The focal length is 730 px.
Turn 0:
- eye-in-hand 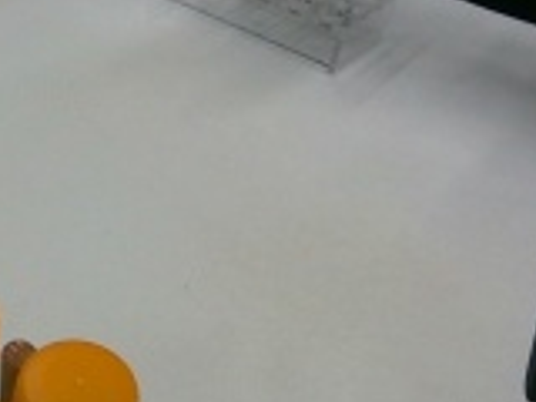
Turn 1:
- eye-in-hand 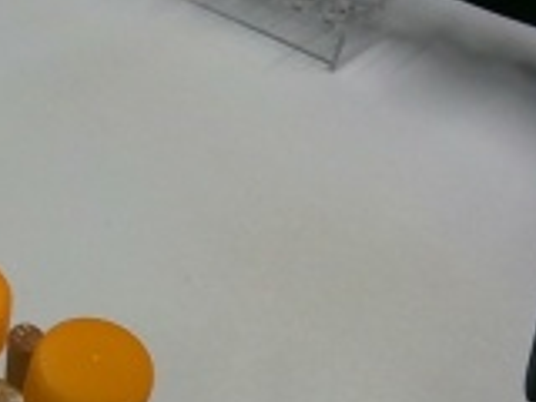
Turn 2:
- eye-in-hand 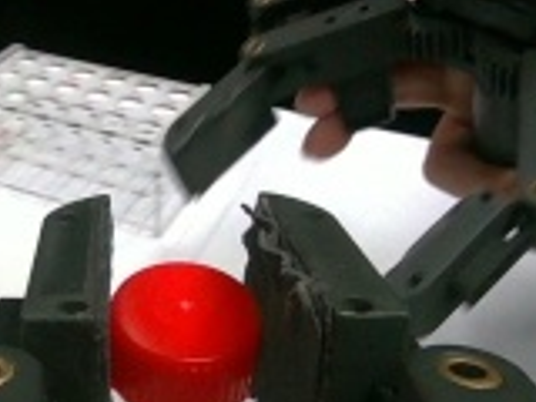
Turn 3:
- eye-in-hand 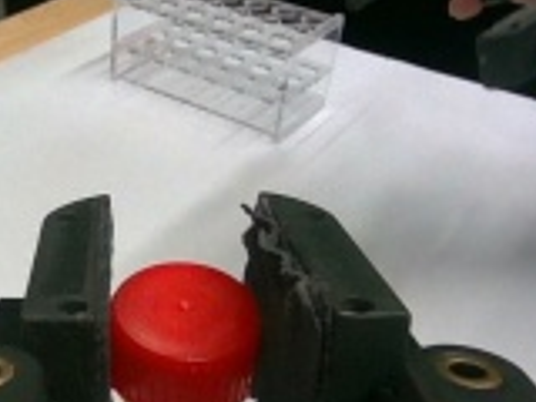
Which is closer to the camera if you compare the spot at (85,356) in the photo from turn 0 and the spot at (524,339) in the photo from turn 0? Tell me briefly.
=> Closer: the spot at (85,356) in the photo from turn 0
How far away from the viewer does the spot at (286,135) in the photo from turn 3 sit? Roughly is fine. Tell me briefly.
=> Estimated at 55 cm.
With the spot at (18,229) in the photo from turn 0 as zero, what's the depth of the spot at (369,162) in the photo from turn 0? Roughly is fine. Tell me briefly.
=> Around 11 cm deeper.
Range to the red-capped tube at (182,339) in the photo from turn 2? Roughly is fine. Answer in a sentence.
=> It's roughly 9 cm from the lens.
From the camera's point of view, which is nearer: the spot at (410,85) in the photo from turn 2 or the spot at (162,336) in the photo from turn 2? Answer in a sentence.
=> The spot at (162,336) in the photo from turn 2 is the nearer one.
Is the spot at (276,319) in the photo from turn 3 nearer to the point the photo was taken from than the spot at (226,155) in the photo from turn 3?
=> yes
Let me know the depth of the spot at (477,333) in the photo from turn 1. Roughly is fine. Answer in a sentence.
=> It's 34 cm away.
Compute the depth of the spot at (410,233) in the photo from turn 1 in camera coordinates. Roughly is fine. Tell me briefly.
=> Estimated at 38 cm.
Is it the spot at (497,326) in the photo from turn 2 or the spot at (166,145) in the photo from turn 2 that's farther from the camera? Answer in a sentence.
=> The farther one is the spot at (497,326) in the photo from turn 2.
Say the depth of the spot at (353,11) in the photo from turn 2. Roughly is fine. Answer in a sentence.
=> The spot at (353,11) in the photo from turn 2 sits about 24 cm away.
